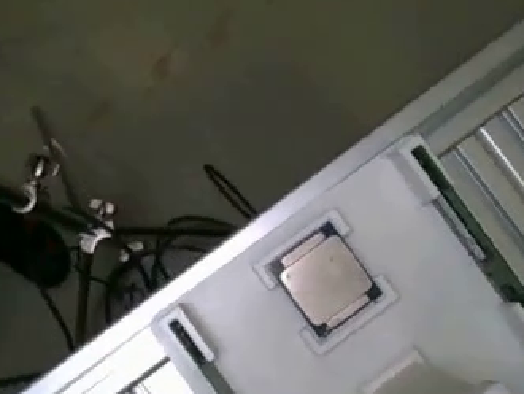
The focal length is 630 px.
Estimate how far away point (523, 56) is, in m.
0.383
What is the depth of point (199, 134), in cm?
124.7
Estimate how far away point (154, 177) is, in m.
1.242
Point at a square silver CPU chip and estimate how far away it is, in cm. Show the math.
Position in the image: (323, 277)
Edge pixels: (299, 243), (352, 316)
Size in pixels = sqrt((352 - 299)^2 + (316 - 243)^2) = 90 px
Physical size ≈ 5.1 cm
Distance = focal length * physical size / size in pixels = 630 * 5.1 / 90 = 35.7 cm
